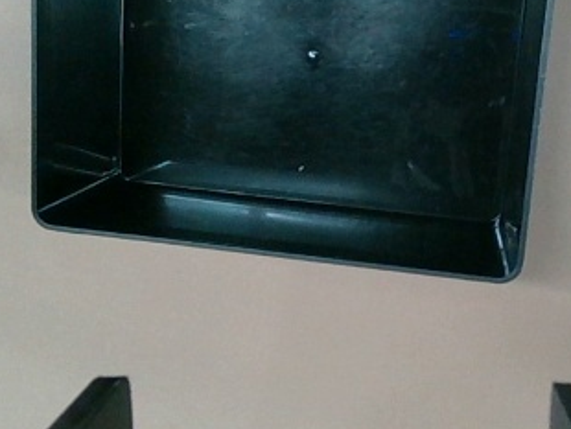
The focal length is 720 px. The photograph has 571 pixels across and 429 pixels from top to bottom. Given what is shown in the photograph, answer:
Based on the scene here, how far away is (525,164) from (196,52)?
268 millimetres

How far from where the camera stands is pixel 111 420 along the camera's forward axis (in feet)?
0.499

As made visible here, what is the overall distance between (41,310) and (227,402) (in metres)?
0.175

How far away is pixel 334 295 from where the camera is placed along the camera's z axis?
575 mm

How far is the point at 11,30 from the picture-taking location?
0.587 meters

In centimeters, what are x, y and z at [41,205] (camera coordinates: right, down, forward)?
(-15.9, -0.8, 50.4)

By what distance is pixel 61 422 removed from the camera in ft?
0.466

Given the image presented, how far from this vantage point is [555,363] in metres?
0.541

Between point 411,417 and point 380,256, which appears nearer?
point 380,256

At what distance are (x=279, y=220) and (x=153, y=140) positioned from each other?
0.416 ft

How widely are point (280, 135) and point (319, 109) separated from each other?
3.7cm

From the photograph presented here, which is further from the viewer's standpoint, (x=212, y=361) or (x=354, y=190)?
(x=212, y=361)

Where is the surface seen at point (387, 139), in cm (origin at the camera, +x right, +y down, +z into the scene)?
(7.7, -5.7, 53.0)

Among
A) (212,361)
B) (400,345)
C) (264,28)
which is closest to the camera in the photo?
(264,28)

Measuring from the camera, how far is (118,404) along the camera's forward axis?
157 millimetres

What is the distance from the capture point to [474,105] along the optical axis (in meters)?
0.506

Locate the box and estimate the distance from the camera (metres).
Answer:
[317,74], 0.531 metres

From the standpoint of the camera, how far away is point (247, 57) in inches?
21.35
